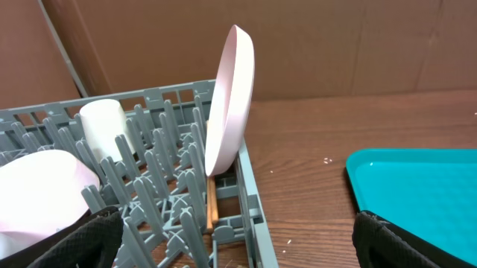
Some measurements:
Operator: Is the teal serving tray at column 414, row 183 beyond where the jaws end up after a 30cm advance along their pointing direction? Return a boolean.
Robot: False
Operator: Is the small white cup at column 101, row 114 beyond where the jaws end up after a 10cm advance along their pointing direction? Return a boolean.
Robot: True
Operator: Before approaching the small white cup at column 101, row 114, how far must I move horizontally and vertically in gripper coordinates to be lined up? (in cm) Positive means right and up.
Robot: [-20.3, -5.7]
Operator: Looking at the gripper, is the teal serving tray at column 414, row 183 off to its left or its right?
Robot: right
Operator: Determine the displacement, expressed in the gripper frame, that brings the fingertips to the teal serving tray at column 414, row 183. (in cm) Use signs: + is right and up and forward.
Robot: [23.3, -12.6, 18.8]
